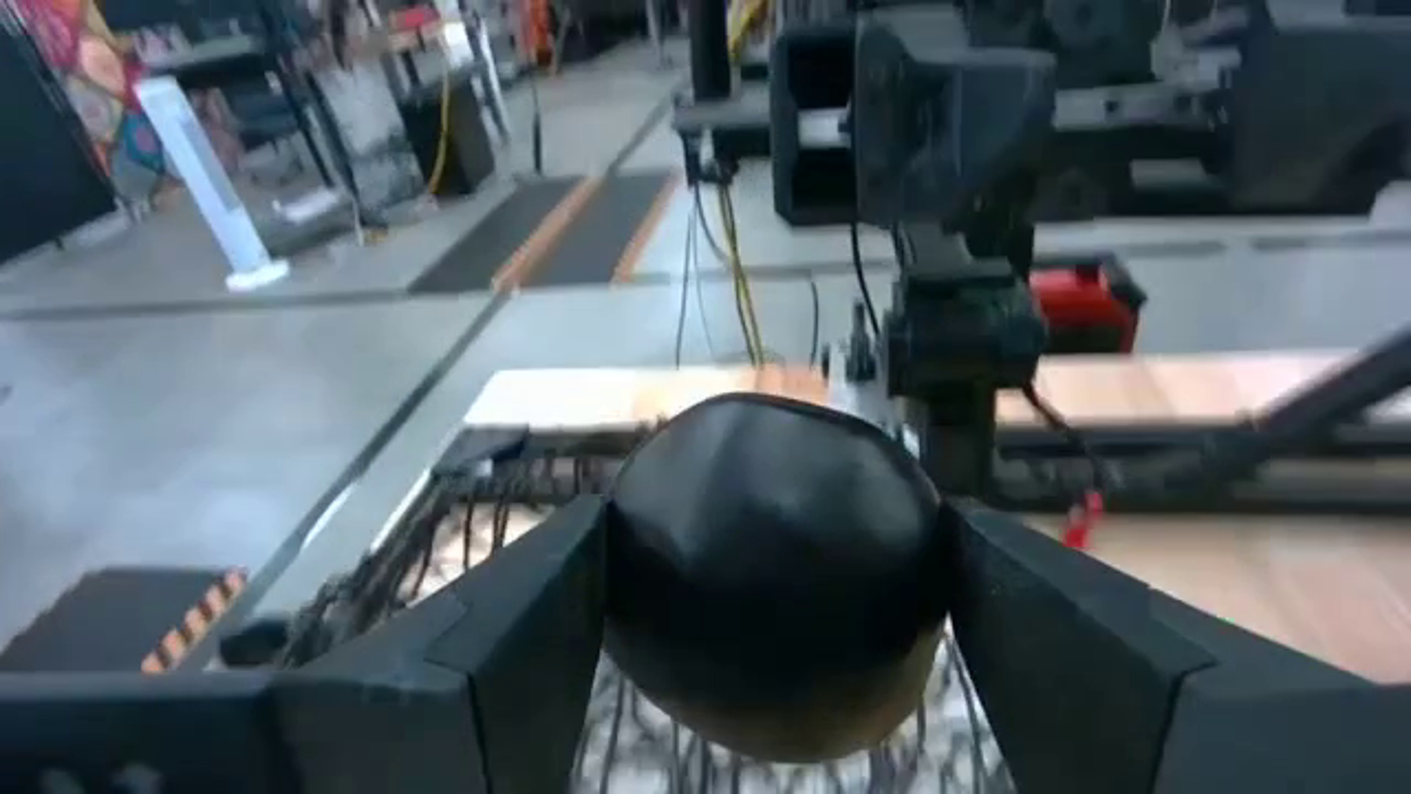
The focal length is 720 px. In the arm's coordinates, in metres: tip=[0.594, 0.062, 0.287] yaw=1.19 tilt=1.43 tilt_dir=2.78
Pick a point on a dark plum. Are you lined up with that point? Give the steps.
Dark plum: pixel (772, 572)
Spot straight below the gripper: (777, 527)
Offset right in the picture: about -0.001 m
Offset up in the picture: about -0.017 m
Picture right, in the arm's axes = (cos(yaw), sin(yaw)) = (cos(1.19), sin(1.19)) = (0.372, 0.928)
Picture up, in the arm's axes = (-sin(yaw), cos(yaw)) = (-0.928, 0.372)
Move = offset right * picture right + offset up * picture up = -0.001 * (0.372, 0.928) + (-0.017) * (-0.928, 0.372) = (0.015, -0.007) m
Goal = tip + move = (0.594, 0.062) + (0.015, -0.007) = (0.609, 0.055) m
Distance to move = sqrt(0.015^2 + (-0.007)^2) = 0.017 m
Lined up (within 0.02 m)? 0.017 < 0.02, so yes
